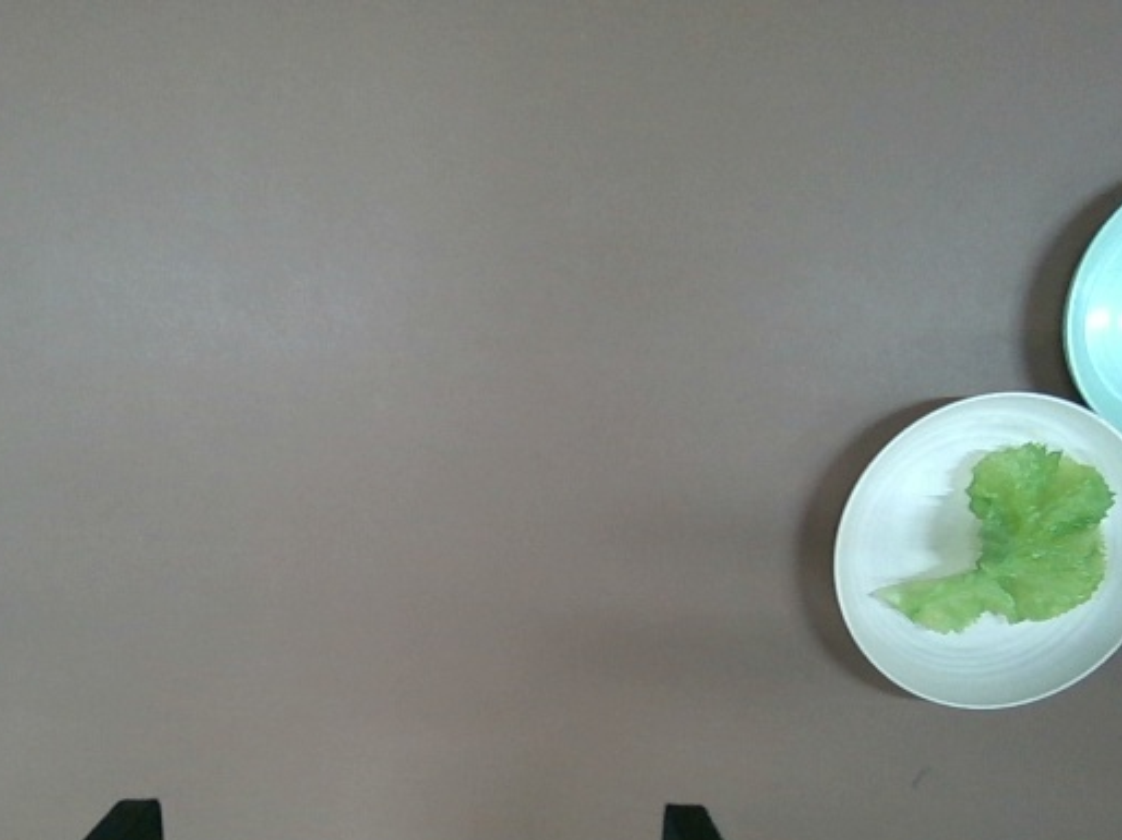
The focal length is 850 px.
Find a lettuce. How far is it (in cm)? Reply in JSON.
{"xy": [1037, 502], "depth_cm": 58.7}
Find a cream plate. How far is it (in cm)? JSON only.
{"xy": [906, 524], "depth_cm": 60.3}
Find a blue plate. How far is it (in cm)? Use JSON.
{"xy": [1109, 310], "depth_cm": 57.1}
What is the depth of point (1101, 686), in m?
0.626
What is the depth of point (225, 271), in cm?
59.9
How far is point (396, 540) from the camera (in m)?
0.626
